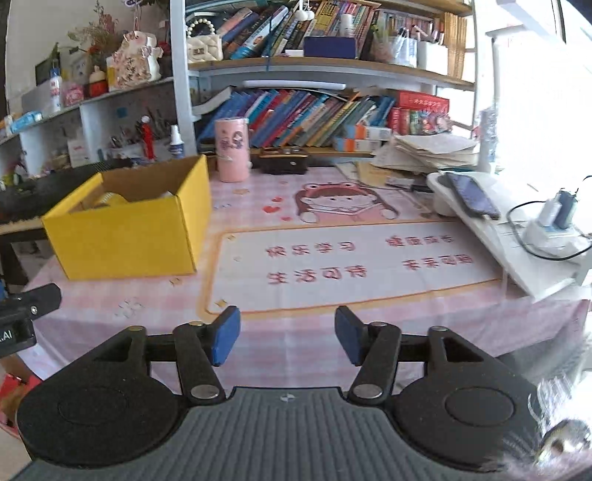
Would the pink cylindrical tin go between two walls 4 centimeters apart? no
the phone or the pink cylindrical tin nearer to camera phone
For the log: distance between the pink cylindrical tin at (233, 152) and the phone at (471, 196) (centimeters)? 53.9
